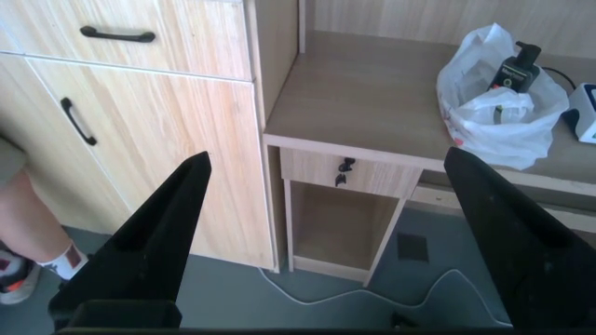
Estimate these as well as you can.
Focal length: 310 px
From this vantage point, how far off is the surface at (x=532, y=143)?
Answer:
48.4 cm
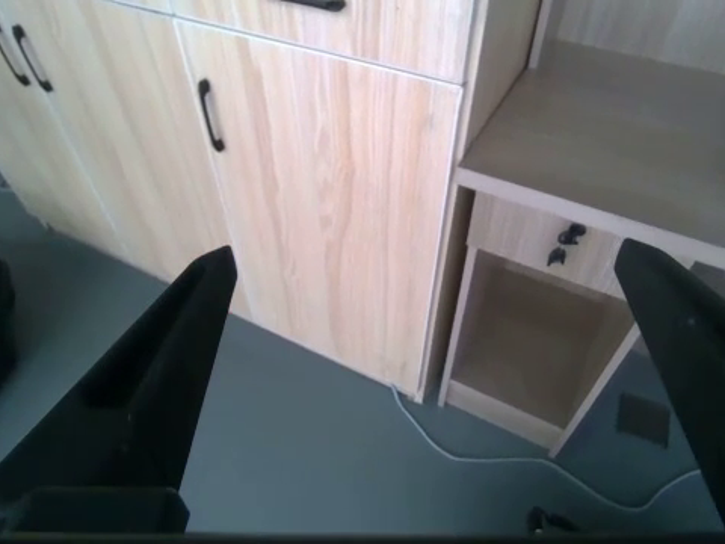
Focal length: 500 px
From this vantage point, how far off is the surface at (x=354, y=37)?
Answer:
57.4 cm
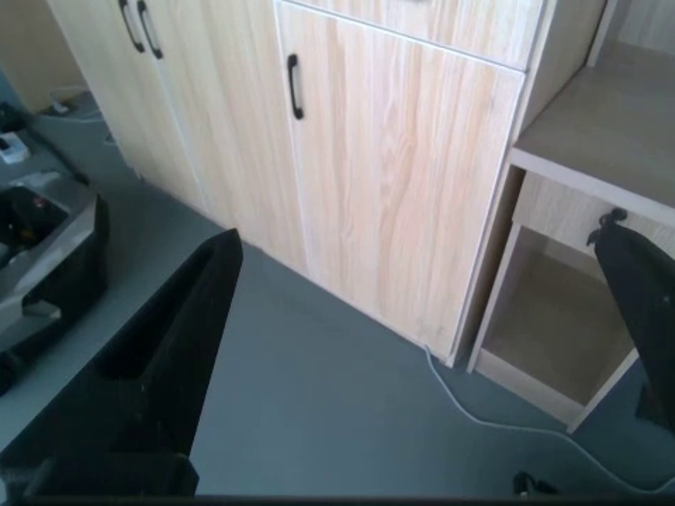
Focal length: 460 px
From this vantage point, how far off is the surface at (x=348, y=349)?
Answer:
111.7 cm
